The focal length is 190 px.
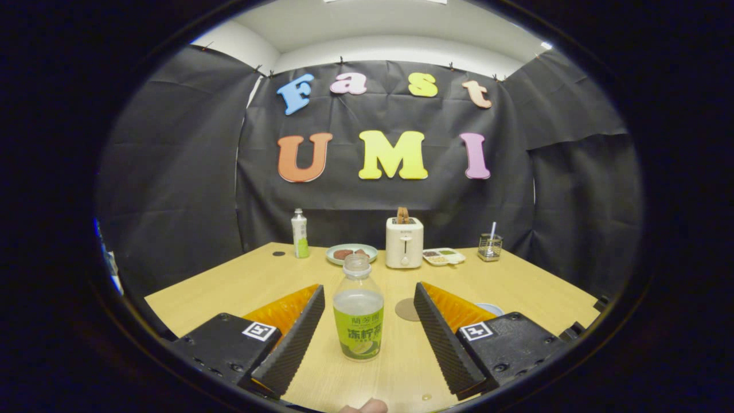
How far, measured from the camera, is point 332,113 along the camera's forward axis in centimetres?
90.4

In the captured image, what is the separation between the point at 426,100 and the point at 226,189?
4.260ft

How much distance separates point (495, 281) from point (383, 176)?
2.404 feet

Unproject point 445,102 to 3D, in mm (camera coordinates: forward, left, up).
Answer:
(921, -469, 796)

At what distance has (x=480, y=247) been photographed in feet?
2.233

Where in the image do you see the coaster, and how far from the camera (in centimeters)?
(407, 310), 33.2 centimeters

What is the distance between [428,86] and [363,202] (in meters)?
0.979

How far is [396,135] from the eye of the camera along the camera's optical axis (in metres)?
0.918

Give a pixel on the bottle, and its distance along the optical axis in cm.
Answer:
[358, 310], 16.5 cm

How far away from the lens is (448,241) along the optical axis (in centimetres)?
91.9

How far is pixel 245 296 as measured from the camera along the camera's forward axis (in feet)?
1.041

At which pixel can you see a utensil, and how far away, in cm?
(490, 246), 62.2 cm

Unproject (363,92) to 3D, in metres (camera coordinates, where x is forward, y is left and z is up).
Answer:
(0.888, 0.054, 0.813)

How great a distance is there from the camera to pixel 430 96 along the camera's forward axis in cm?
90.8

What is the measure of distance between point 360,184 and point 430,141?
0.479 metres

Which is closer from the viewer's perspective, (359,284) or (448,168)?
(359,284)

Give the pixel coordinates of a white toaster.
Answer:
[403,242]

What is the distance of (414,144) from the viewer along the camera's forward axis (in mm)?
917

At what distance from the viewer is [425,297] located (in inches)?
4.53

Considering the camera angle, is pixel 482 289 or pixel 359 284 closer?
pixel 359 284

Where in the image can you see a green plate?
(351, 252)

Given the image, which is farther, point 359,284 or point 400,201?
point 400,201

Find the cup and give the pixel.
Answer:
(490,308)
